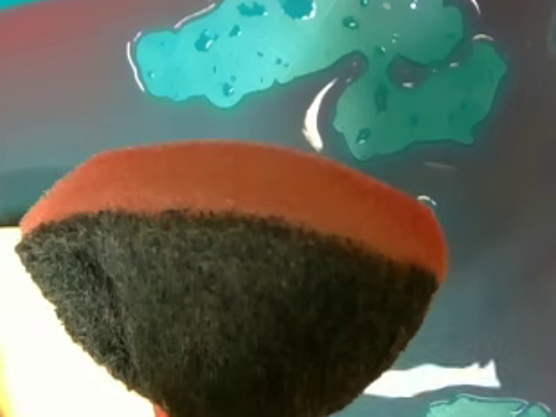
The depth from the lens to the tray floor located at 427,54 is 7.4 in.
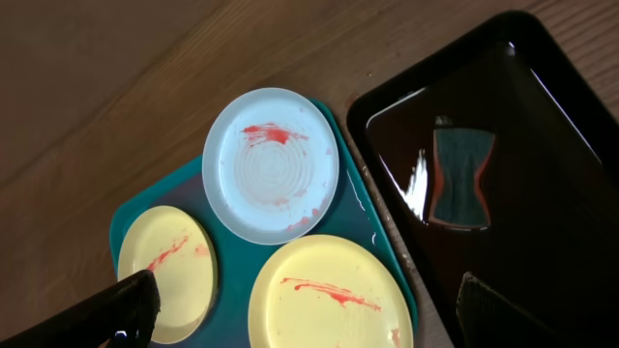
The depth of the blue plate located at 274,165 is 15.4 in.
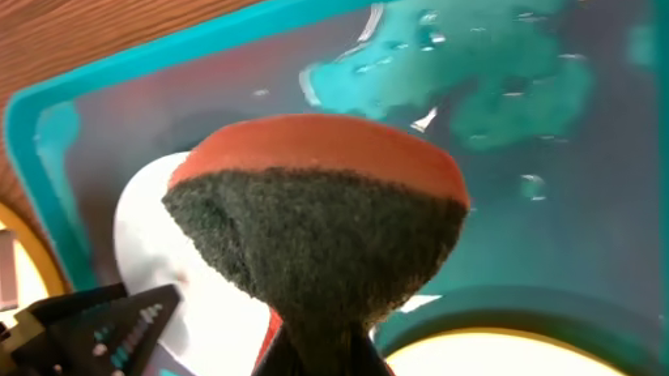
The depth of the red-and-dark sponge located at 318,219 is 3.1 in.
